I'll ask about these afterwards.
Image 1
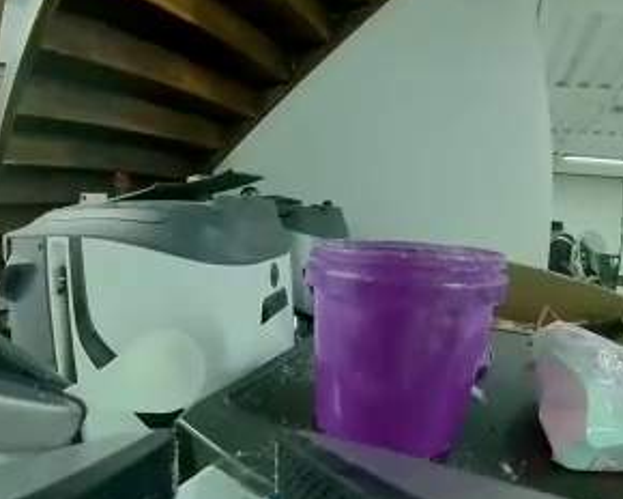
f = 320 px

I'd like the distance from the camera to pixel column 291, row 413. About 0.296 meters
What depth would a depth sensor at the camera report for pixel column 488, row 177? About 1.395 meters
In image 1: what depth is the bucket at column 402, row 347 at About 0.225 meters
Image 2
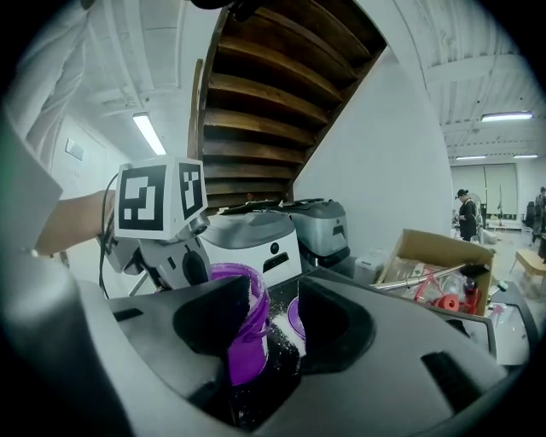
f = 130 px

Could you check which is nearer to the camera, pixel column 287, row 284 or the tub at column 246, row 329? The tub at column 246, row 329
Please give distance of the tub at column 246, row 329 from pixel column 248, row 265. About 0.401 meters
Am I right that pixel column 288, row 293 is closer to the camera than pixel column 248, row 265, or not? Yes
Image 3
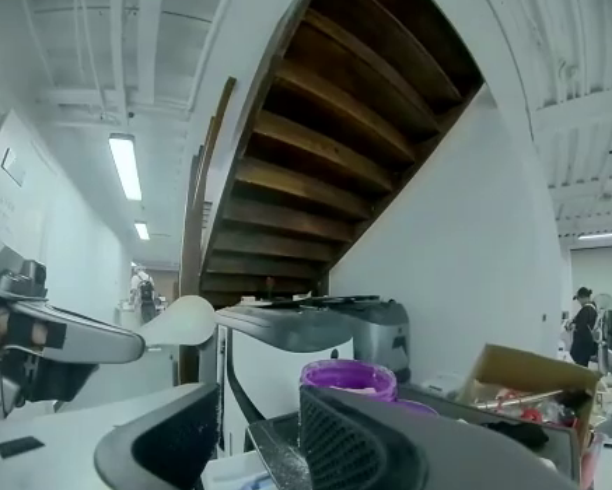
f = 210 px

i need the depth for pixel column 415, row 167 About 1.562 meters
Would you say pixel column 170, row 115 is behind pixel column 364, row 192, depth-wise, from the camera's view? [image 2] Yes
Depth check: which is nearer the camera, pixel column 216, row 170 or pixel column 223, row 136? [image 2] Pixel column 223, row 136
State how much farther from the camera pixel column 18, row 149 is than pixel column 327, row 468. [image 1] About 0.893 meters
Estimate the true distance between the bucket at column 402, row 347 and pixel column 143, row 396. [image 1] About 0.172 meters
